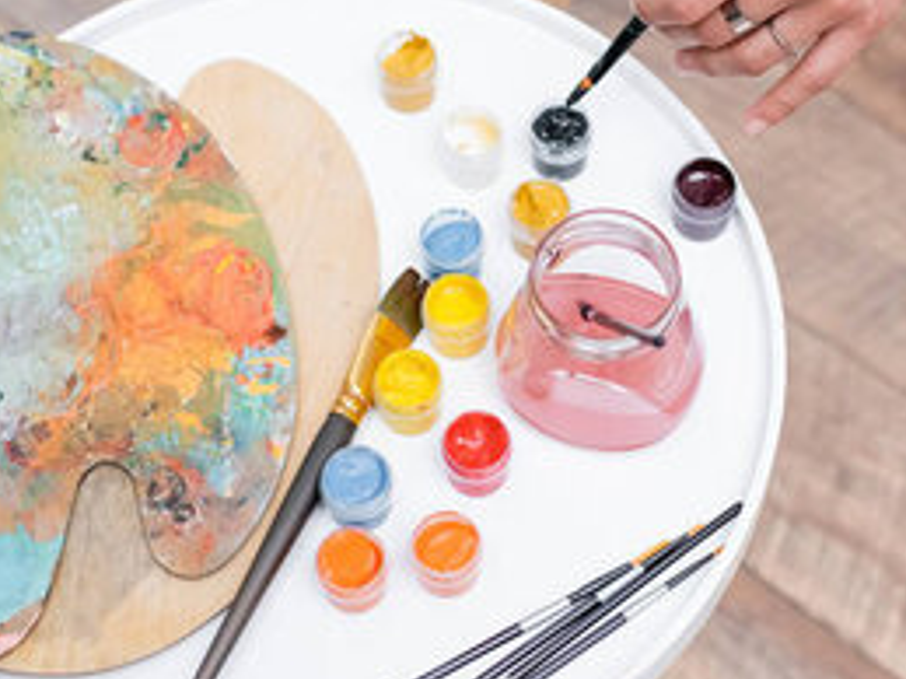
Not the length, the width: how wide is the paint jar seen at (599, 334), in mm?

84 mm

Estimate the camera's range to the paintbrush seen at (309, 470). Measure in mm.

951 mm

